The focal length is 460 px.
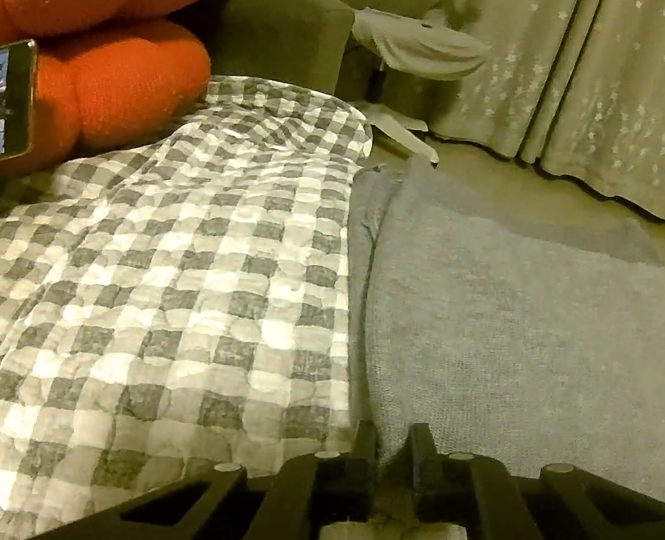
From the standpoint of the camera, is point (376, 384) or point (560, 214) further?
point (560, 214)

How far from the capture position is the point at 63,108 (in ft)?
1.00

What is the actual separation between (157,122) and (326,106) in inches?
9.18

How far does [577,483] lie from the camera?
7.9cm

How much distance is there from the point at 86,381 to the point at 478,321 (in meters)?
0.18

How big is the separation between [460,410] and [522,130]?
1.79 m

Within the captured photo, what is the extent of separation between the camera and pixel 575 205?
160.6cm

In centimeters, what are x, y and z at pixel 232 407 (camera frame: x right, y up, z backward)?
(-4.1, -5.4, -17.4)

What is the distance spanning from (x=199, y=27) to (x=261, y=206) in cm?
37.4

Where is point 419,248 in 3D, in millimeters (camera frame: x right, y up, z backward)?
(49, 13, -255)

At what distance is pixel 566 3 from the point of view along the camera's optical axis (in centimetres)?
136.7

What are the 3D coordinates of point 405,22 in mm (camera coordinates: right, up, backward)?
(187, 731, -1187)

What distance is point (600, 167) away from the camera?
1.66 meters

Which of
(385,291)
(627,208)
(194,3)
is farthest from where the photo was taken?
(627,208)

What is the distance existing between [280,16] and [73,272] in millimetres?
431

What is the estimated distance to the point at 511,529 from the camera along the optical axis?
0.07 m

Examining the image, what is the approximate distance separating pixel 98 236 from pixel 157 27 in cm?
27.1

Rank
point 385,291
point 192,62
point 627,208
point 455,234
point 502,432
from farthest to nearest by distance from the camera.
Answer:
point 627,208, point 192,62, point 455,234, point 385,291, point 502,432

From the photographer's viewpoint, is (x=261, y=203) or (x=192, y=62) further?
(x=192, y=62)

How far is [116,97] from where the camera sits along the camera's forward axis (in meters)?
0.34

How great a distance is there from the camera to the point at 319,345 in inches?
8.39

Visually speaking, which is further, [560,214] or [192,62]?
[560,214]

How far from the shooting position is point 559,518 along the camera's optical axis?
0.236ft
